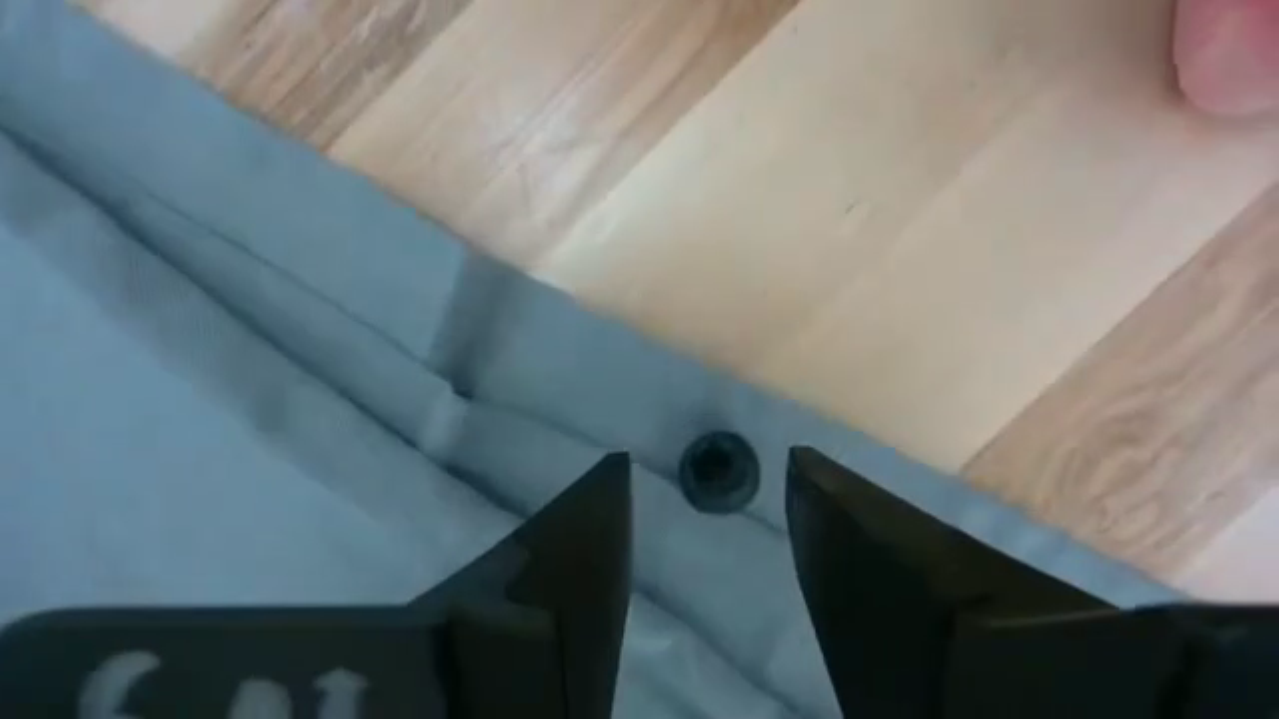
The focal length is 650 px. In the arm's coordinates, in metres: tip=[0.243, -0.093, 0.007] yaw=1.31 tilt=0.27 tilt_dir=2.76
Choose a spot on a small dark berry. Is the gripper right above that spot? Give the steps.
Small dark berry: pixel (716, 470)
Spot straight below the gripper: (696, 459)
Offset right in the image ≈ 0.004 m
Offset up in the image ≈ -0.002 m
Image right, in the arm's axes = (cos(yaw), sin(yaw)) = (cos(1.31), sin(1.31)) = (0.258, 0.966)
Image up, in the arm's axes = (-sin(yaw), cos(yaw)) = (-0.966, 0.258)
Move = offset right * image right + offset up * image up = 0.004 * (0.258, 0.966) + (-0.002) * (-0.966, 0.258) = (0.003, 0.003) m
Goal = tip + move = (0.243, -0.093) + (0.003, 0.003) = (0.246, -0.090) m
Length of the move = sqrt(0.003^2 + 0.003^2) = 0.004 m
Lined up (within 0.02 m)? 0.004 < 0.02, so yes
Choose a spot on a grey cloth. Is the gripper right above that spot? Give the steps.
Grey cloth: pixel (242, 442)
Spot straight below the gripper: (696, 459)
Offset right in the image ≈ -0.087 m
Offset up in the image ≈ 0.004 m
Image right, in the arm's axes = (cos(yaw), sin(yaw)) = (cos(1.31), sin(1.31)) = (0.258, 0.966)
Image up, in the arm's axes = (-sin(yaw), cos(yaw)) = (-0.966, 0.258)
Move = offset right * image right + offset up * image up = -0.087 * (0.258, 0.966) + 0.004 * (-0.966, 0.258) = (-0.026, -0.083) m
Goal = tip + move = (0.243, -0.093) + (-0.026, -0.083) = (0.217, -0.176) m
Length of the move = sqrt((-0.026)^2 + (-0.083)^2) = 0.087 m
Lined up (within 0.02 m)? 0.087 >= 0.02, so no
